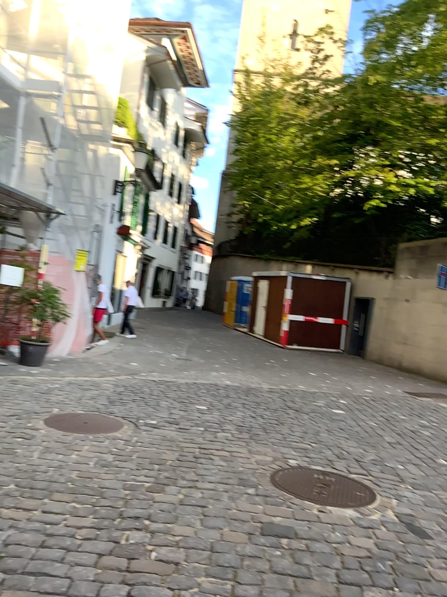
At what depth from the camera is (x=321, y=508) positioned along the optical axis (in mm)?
3217

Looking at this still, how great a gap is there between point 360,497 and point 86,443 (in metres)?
2.13

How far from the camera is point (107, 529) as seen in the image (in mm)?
2650

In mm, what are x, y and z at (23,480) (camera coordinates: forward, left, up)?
(3176, 1274, -1202)

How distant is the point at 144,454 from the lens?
12.7ft

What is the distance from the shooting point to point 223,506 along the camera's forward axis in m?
3.08

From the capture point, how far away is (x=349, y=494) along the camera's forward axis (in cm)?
342

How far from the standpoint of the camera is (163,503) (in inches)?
119

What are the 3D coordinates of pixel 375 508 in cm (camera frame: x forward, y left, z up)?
(331, -101, -144)

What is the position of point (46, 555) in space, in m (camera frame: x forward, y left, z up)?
(2.36, 0.84, -1.25)

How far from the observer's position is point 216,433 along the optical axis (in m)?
4.64

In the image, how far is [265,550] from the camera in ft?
8.49

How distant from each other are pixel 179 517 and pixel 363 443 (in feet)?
8.47

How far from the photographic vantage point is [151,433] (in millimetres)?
4410
